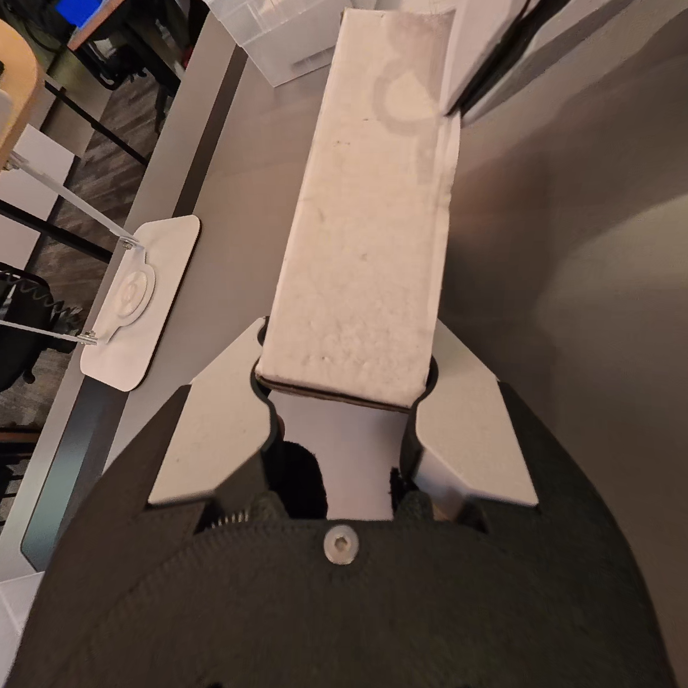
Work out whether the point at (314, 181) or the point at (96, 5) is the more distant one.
the point at (96, 5)
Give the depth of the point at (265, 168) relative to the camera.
about 32.5 centimeters
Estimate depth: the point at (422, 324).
about 8.8 centimeters
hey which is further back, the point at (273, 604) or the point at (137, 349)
the point at (137, 349)
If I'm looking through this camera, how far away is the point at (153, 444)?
about 7.1 centimeters
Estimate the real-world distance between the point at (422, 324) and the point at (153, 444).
about 7.9 centimeters
